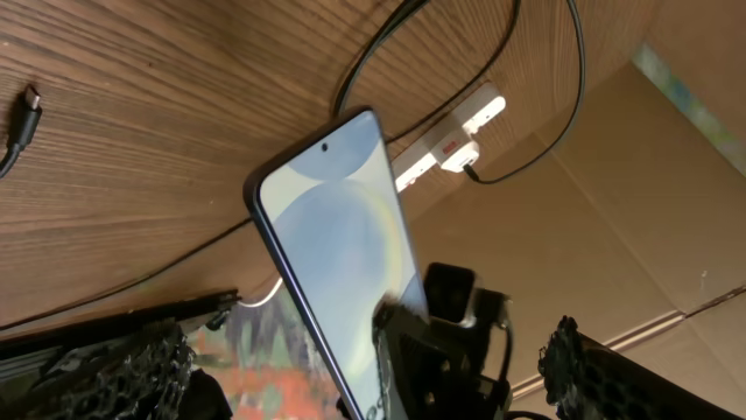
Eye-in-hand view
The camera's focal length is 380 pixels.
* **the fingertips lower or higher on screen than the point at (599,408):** higher
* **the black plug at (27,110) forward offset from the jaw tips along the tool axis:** 105 mm
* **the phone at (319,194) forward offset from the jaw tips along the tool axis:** 70 mm
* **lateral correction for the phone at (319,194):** left
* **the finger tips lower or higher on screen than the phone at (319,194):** lower
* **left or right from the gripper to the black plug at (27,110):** left
